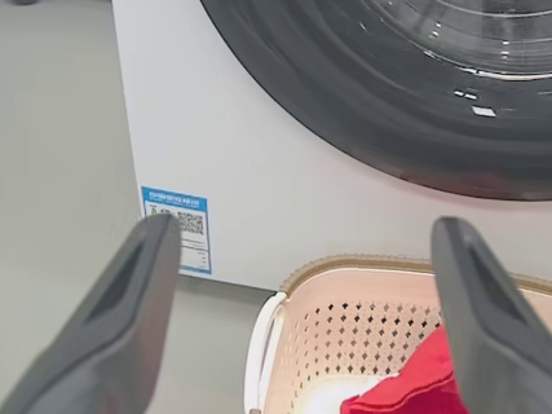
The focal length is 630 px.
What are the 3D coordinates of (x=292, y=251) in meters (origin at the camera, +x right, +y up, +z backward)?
(0.018, -0.044, -0.603)

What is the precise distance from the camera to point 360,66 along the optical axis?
17.22 inches

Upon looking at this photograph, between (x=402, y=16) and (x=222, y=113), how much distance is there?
165mm

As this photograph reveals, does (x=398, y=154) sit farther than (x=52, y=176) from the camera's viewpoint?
No

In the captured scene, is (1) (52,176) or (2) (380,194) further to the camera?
(1) (52,176)

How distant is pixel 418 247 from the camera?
557 millimetres

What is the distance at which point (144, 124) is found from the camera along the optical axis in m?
0.549

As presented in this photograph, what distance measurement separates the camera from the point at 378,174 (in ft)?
1.702

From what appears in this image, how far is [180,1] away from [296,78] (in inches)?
4.20

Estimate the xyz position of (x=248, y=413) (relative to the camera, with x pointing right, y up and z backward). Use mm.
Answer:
(-15, -129, -399)

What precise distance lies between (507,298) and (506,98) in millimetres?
380

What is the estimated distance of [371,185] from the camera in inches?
20.88

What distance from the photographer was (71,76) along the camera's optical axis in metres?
1.025

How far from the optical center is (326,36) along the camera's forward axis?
432 mm

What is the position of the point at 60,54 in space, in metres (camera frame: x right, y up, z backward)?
(-0.365, 0.258, -1.086)

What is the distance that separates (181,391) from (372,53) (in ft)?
1.160

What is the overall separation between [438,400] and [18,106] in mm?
757

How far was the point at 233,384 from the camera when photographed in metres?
0.600

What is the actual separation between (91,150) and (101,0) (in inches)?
20.82

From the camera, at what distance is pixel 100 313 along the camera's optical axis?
3.22 inches

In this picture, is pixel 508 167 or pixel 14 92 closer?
pixel 508 167
